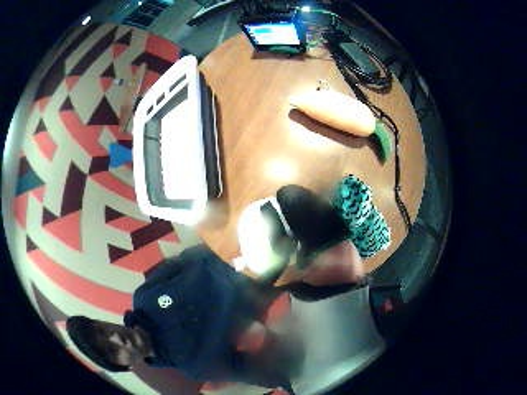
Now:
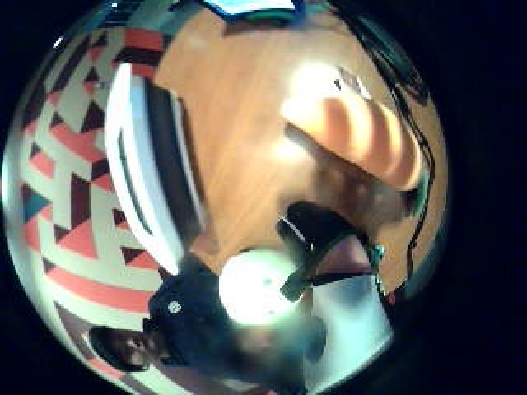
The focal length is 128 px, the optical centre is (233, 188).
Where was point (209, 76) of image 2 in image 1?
[240, 83]
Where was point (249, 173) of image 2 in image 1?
[264, 144]
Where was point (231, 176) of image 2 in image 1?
[249, 148]
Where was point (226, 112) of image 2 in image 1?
[250, 106]
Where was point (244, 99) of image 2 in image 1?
[263, 99]
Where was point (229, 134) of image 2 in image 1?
[251, 119]
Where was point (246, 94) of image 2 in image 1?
[265, 96]
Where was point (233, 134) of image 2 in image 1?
[254, 119]
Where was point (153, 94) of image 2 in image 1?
[203, 84]
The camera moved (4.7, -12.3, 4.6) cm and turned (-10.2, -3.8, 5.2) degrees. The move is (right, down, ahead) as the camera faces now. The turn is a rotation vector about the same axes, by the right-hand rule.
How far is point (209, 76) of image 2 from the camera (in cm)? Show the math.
In image 1: (240, 83)
Lens distortion: too large to triangulate
Depth ≈ 16.8 cm
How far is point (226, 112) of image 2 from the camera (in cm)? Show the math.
In image 1: (250, 106)
Lens distortion: too large to triangulate
Depth ≈ 17.7 cm
